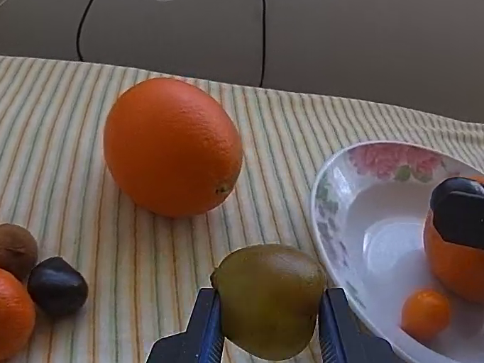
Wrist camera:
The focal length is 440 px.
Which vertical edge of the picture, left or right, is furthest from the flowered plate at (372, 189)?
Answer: left
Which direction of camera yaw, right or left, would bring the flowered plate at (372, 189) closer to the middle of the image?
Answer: right
